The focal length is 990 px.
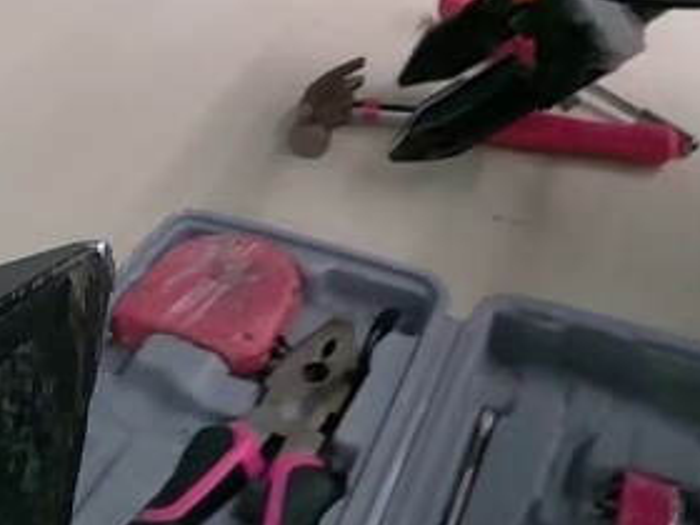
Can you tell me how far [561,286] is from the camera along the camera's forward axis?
15.23 inches

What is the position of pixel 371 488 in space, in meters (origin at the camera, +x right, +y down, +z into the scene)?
(0.006, 0.065, 0.295)

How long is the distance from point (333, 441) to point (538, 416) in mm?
67

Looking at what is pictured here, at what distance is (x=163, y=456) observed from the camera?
0.309 meters

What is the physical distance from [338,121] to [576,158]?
0.369ft

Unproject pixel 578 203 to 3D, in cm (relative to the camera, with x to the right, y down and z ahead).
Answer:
(9.9, -2.6, 42.5)

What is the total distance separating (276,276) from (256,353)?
0.036 metres

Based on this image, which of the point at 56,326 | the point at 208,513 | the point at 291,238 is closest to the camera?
the point at 56,326

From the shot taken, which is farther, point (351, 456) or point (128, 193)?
point (128, 193)

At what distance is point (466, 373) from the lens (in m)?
0.329

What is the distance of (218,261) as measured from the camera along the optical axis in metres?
0.366

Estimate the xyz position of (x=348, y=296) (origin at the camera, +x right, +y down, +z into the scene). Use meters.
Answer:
(0.000, 0.012, 0.365)

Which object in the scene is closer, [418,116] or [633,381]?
[633,381]

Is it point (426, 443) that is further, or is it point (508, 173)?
point (508, 173)

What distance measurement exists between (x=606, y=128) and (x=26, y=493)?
15.92 inches

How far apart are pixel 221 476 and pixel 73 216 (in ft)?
0.550

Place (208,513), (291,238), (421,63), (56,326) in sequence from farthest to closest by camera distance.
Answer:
(421,63) > (291,238) > (208,513) > (56,326)

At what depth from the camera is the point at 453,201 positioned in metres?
0.427

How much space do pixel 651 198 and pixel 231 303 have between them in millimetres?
194

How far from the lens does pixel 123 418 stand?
1.053 feet

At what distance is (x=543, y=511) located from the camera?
0.298 m

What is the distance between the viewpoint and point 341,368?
333 mm

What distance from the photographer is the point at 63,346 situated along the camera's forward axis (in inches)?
3.48
